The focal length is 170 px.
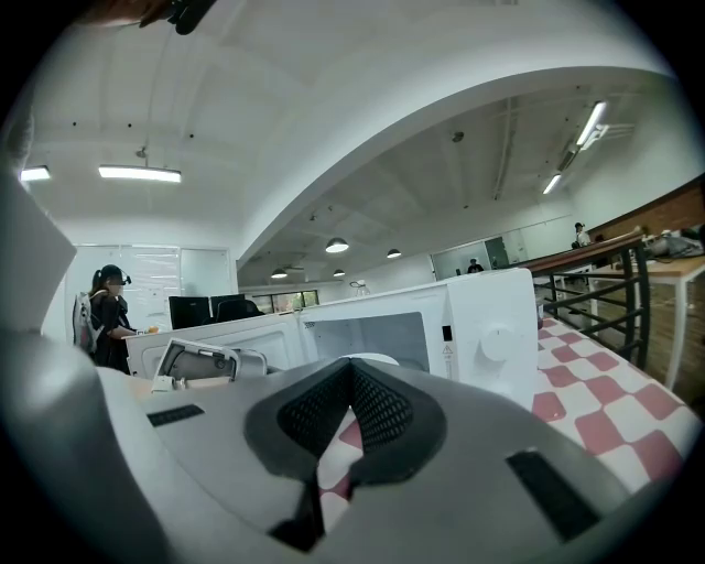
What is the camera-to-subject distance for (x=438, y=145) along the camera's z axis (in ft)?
8.034

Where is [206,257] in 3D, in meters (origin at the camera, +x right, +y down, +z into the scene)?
(-2.781, -0.442, 2.520)

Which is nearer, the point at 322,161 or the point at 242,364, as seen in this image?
the point at 242,364

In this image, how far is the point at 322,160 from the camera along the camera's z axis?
4.529ft

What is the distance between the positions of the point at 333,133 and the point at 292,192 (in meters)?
0.752

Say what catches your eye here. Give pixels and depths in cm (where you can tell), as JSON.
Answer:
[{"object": "microwave", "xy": [441, 325], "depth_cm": 21.2}, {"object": "person", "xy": [111, 314]}]

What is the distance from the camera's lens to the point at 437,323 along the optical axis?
8.46 inches

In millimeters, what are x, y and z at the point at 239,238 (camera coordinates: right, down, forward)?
(-2338, -862, 2958)

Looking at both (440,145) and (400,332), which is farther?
(440,145)

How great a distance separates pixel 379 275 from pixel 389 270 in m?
0.421

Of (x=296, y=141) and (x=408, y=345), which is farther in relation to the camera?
(x=296, y=141)

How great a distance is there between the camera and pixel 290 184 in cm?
173.3

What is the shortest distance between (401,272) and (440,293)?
561.4 centimetres

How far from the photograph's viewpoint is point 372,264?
242.73 inches

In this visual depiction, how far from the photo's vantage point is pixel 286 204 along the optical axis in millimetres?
1732

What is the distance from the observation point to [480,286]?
15.9 centimetres

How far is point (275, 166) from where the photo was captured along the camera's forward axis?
1.998 meters

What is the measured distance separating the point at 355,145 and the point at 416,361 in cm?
150.5
